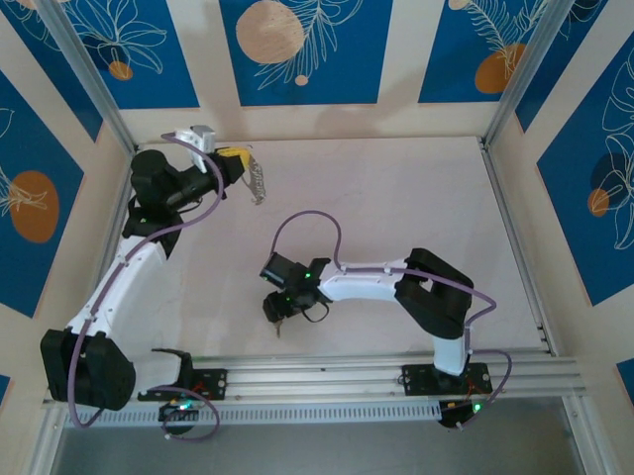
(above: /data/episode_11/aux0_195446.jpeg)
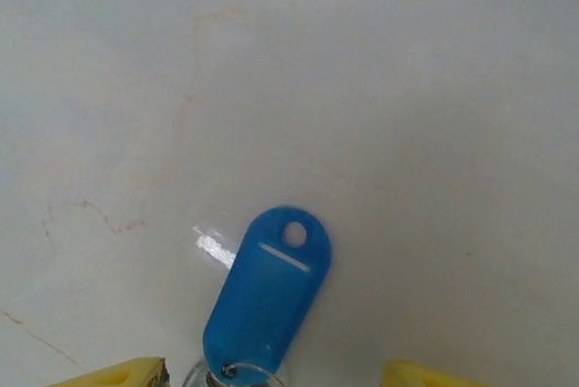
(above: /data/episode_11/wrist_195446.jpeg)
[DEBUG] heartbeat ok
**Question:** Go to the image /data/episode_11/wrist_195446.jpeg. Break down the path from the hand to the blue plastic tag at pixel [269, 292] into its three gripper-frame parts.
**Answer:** 0.1 cm to the left, 1.3 cm up and 1.4 cm forward, relative to the hand.

